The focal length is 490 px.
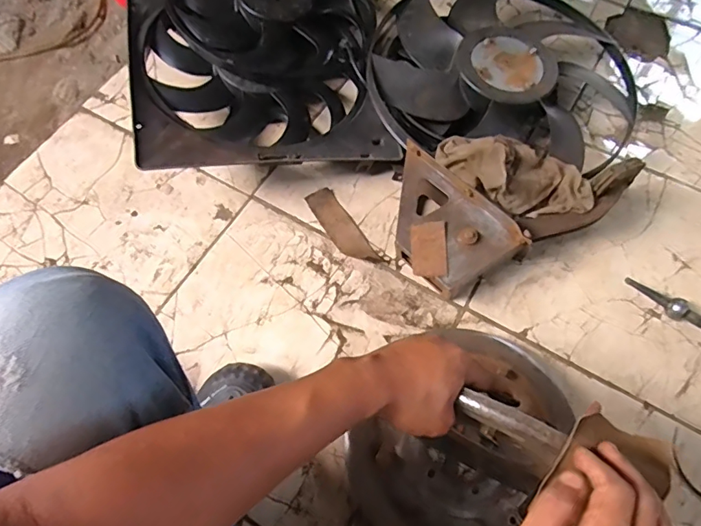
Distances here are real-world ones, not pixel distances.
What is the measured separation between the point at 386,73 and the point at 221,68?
0.271 metres

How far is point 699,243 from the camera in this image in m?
0.774

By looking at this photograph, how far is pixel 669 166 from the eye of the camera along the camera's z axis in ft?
2.731

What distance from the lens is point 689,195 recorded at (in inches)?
31.89

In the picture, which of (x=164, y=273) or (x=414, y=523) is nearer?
(x=414, y=523)

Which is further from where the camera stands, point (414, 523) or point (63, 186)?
point (63, 186)

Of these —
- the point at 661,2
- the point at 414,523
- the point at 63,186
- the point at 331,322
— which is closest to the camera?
the point at 414,523

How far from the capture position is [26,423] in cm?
25.7

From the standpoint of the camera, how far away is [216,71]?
2.661ft

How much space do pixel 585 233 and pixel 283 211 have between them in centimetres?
49.2

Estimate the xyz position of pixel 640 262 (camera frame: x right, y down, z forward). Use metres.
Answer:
(0.454, -0.002, 0.766)

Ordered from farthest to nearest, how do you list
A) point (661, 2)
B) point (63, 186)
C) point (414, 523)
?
point (661, 2), point (63, 186), point (414, 523)

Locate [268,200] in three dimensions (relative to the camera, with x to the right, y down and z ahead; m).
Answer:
(-0.138, -0.106, 0.826)

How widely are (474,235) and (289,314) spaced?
0.300 metres

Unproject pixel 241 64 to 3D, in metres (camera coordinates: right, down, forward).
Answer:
(-0.177, -0.322, 0.793)

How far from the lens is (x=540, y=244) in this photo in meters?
0.785

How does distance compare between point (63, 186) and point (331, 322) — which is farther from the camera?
point (63, 186)

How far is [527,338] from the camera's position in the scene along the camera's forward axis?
0.728 meters

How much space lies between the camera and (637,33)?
94.7 cm

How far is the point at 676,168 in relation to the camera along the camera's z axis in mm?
832

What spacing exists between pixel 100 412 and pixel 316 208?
1.874 ft

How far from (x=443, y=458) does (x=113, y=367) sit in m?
0.491

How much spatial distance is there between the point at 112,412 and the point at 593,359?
2.128 ft
